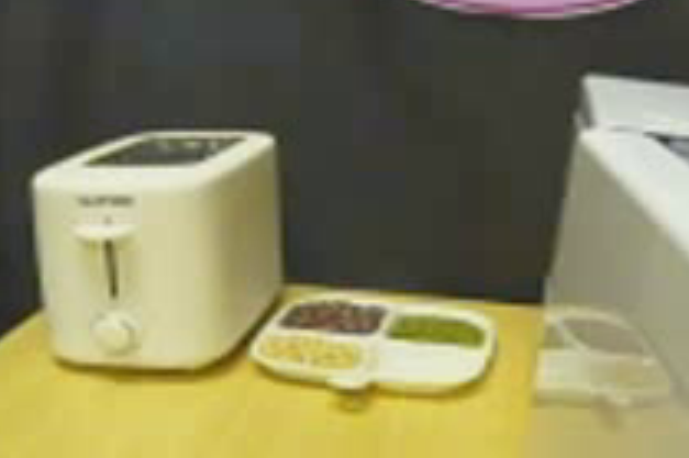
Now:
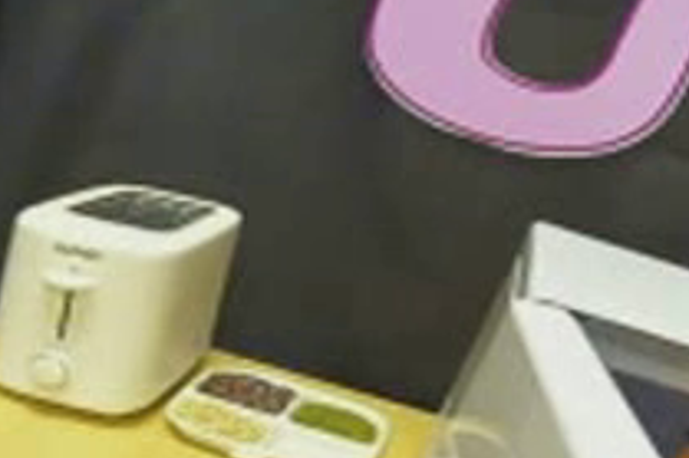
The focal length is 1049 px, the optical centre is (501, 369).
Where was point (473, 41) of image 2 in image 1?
out of view
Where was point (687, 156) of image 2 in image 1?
out of view
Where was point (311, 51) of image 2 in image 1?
out of view
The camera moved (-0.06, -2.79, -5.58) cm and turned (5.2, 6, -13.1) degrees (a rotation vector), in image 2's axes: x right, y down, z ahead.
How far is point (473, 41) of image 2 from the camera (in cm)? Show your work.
In image 1: out of view, so can't triangulate
Estimated depth: about 80.6 cm
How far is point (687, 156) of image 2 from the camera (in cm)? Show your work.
In image 1: out of view, so can't triangulate
Estimated depth: about 82.2 cm
